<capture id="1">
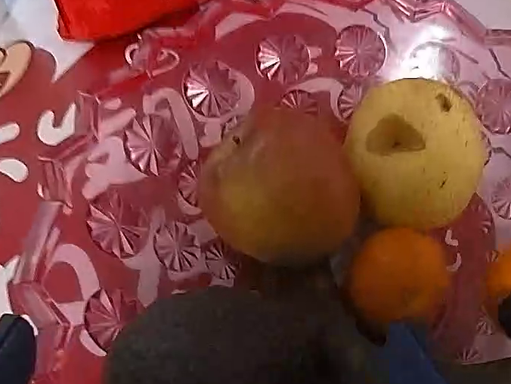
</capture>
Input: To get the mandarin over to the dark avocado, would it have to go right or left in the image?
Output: left
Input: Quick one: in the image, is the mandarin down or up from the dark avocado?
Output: up
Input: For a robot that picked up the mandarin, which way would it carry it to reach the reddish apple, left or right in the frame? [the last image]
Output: left
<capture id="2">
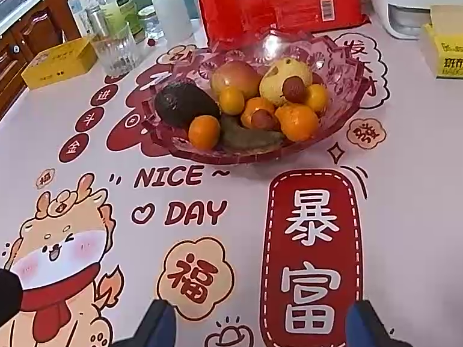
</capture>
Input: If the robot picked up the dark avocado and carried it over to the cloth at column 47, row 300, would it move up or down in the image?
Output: down
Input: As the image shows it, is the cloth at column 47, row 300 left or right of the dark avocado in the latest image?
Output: left
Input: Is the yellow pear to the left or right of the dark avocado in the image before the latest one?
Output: right
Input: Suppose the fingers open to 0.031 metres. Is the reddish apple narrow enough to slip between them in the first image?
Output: nope
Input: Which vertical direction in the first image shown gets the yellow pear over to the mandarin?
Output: down
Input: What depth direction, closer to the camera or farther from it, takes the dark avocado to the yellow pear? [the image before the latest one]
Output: farther
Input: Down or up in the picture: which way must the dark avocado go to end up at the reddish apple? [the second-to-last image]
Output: up
